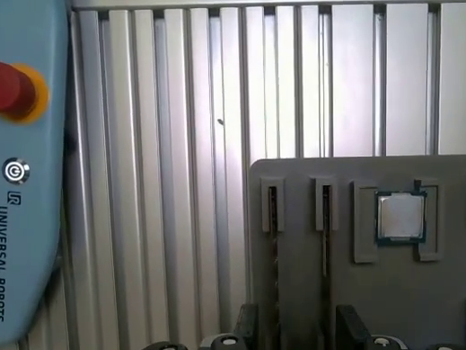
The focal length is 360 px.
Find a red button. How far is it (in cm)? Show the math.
Position in the image: (8, 88)
Edge pixels: (9, 65), (9, 114)
Apparent size = 114 - 65 = 49 px
True size ≈ 2.8 cm
Depth = focal length * true size / apparent size = 360 * 2.8 / 49 = 20.6 cm
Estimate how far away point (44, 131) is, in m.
0.228
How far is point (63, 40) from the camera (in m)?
0.229
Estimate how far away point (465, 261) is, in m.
0.262
